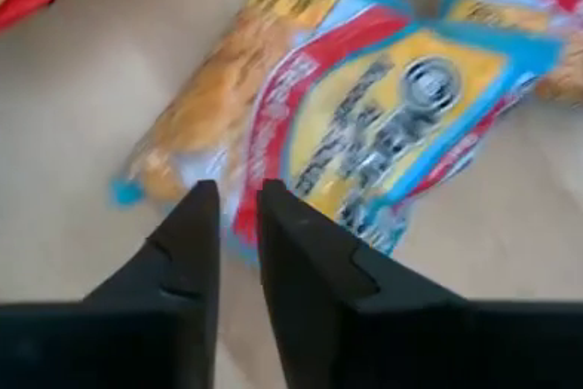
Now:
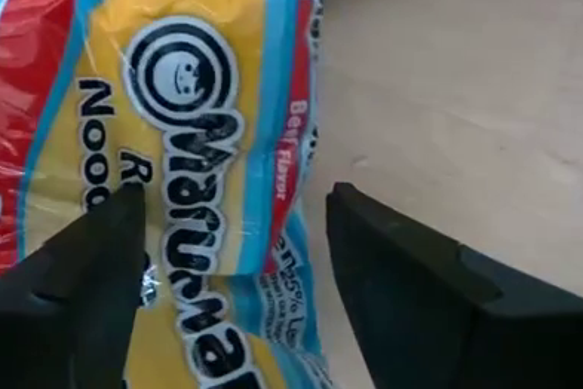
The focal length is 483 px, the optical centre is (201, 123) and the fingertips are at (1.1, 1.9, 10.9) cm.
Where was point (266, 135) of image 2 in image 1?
[444, 141]
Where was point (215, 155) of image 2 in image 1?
[412, 134]
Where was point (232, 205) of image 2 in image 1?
[402, 165]
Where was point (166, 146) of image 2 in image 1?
[396, 111]
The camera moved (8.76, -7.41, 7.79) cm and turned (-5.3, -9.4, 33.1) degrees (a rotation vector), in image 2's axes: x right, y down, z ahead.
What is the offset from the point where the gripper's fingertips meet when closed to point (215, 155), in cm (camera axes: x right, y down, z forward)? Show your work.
Match in image 1: (412, 134)
Lens distortion: small
With the camera's turn undone = (412, 134) rotated by (5.3, 9.4, -33.1) degrees = (468, -63)
Parallax in x = 468 − 215 = 253 px
Pixels from centre = 468 − 201 = 267 px
Depth = (focal length × move right − pixels from centre × move ahead) ÷ parallax = (483 × 8.76 − 267 × 7.79) ÷ 253 = (4231.08 − 2079.93) ÷ 253 = 2151.15 ÷ 253 = 8.5 cm
Right of the camera = (x − centre x) × depth ÷ focal length = (215 − 201) × 8.5 ÷ 483 = 0.2 cm
Down from the camera = (y − centre y) × depth ÷ focal length = (155 − 123) × 8.5 ÷ 483 = 0.6 cm
Offset = (right, down, depth) − fingertips = (0.2, 0.6, 8.5) − (1.1, 1.9, 10.9) = (-0.9, -1.3, -2.4) cm
Would closing now pinch that exact spot? no
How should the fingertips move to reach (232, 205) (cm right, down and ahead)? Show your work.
Match in image 1: (402, 165)
Lens distortion: small
With the camera's turn undone = (402, 165) rotated by (5.3, 9.4, -33.1) degrees = (476, -27)
Parallax in x = 476 − 232 = 244 px
Pixels from centre = 476 − 201 = 275 px
Depth = (focal length × move right − pixels from centre × move ahead) ÷ parallax = (483 × 8.76 − 275 × 7.79) ÷ 244 = (4231.08 − 2142.25) ÷ 244 = 2088.83 ÷ 244 = 8.6 cm
Right of the camera = (x − centre x) × depth ÷ focal length = (232 − 201) × 8.6 ÷ 483 = 0.6 cm
Down from the camera = (y − centre y) × depth ÷ focal length = (205 − 123) × 8.6 ÷ 483 = 1.5 cm
Offset = (right, down, depth) − fingertips = (0.6, 1.5, 8.6) − (1.1, 1.9, 10.9) = (-0.5, -0.4, -2.3) cm
Would closing now pinch that exact spot? maybe
